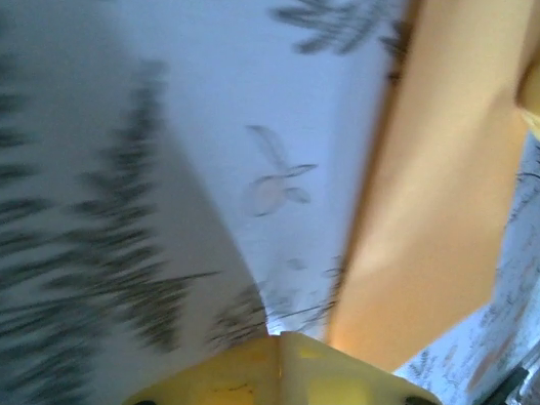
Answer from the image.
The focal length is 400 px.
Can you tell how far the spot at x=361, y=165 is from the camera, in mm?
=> 88 mm
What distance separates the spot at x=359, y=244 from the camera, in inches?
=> 3.9 in
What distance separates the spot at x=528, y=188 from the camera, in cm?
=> 17.9 cm
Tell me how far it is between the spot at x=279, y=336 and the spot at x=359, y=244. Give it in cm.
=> 3.0 cm
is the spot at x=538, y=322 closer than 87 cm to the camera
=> yes
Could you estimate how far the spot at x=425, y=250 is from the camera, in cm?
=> 12.3 cm
